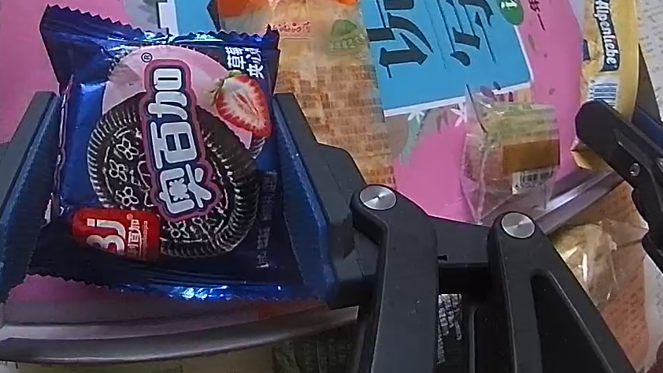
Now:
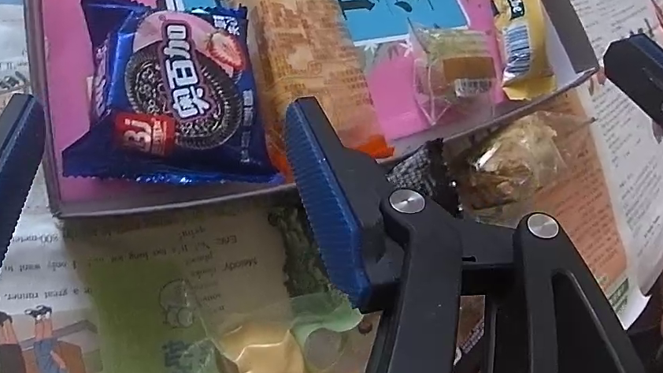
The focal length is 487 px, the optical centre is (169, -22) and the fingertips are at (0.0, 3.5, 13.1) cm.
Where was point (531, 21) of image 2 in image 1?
[624, 78]
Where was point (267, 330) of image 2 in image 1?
out of view
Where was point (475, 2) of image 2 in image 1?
[541, 51]
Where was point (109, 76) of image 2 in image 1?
[66, 153]
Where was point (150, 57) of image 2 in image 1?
[128, 120]
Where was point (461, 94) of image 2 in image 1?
[518, 190]
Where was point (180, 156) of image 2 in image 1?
[169, 263]
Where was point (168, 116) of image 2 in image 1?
[151, 211]
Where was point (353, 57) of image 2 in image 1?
[384, 149]
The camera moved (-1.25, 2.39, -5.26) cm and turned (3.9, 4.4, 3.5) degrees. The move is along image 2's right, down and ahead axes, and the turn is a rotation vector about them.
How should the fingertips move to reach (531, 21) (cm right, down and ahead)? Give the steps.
Same point in image 1: (624, 78)
Lens distortion: too large to triangulate
Depth by eye ~ 20.7 cm
Right of the camera ~ 19.4 cm
Down from the camera ~ 2.3 cm
From the fingertips = (right, down, depth) - fingertips = (19.4, 2.3, 20.7) - (0.0, 3.5, 13.1) = (19.4, -1.2, 7.6) cm
Would the fingertips close on that exact spot? no
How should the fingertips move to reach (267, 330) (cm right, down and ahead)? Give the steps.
Same point in image 1: out of view, so can't triangulate
Depth by eye ~ 12.2 cm
Right of the camera ~ 3.1 cm
Down from the camera ~ 11.1 cm
From the fingertips = (right, down, depth) - fingertips = (3.1, 11.1, 12.2) - (0.0, 3.5, 13.1) = (3.1, 7.6, -0.9) cm
Would the fingertips close on that exact spot? no
